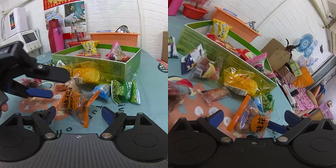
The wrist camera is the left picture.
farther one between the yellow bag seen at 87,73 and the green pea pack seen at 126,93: the yellow bag
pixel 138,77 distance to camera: 25.1cm
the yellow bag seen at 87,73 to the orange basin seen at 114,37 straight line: 37.0cm
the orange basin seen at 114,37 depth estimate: 44.9cm
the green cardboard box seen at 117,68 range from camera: 18.8cm
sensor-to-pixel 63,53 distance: 37.1cm
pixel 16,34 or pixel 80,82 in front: pixel 80,82
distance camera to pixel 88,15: 62.2cm
